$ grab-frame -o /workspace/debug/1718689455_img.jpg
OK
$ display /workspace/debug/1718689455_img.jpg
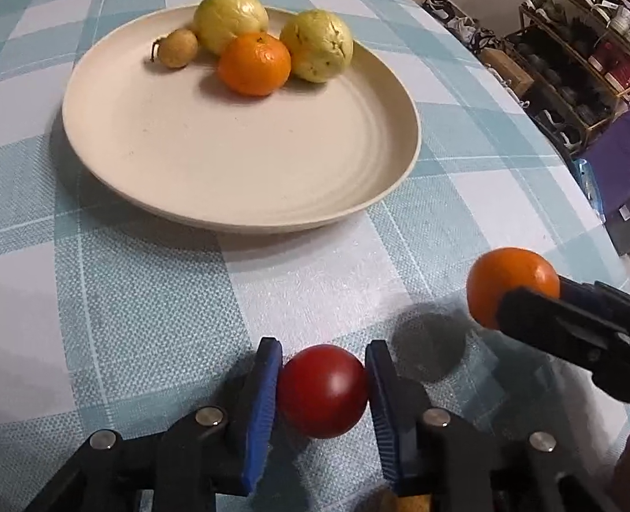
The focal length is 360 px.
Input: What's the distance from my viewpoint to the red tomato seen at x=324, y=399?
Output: 102 millimetres
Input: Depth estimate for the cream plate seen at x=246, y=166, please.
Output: 173 millimetres
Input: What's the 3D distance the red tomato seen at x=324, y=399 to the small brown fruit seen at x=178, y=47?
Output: 207 millimetres
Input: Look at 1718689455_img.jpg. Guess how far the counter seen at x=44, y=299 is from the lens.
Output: 115 millimetres
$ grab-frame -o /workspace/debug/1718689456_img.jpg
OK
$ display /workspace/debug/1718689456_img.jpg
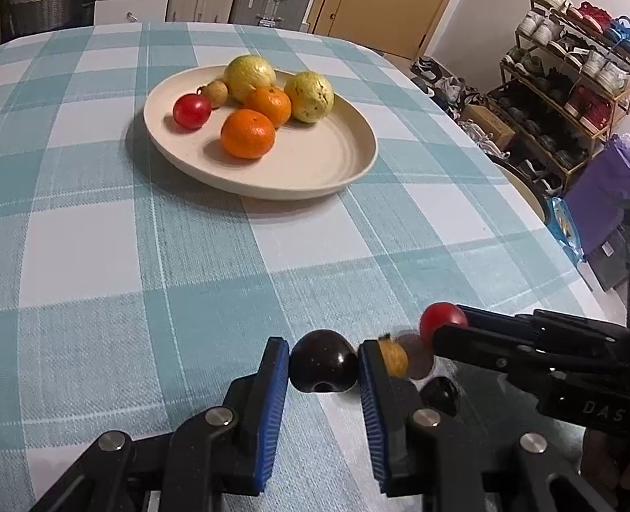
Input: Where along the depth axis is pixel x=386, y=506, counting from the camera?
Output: 143 millimetres
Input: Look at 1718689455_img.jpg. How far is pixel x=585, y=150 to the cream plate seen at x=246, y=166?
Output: 1692 millimetres
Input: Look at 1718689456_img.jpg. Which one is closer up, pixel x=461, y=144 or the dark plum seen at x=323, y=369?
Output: The dark plum seen at x=323, y=369
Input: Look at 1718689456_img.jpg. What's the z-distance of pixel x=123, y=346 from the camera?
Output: 158 millimetres
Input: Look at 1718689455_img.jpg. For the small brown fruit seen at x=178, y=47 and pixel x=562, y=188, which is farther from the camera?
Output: Pixel x=562, y=188
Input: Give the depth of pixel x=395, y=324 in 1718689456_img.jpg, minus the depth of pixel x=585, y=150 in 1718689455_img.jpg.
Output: -996 millimetres
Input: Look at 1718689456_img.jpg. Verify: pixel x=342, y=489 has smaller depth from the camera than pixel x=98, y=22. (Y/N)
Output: Y
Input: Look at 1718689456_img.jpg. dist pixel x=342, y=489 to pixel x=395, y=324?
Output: 109 millimetres
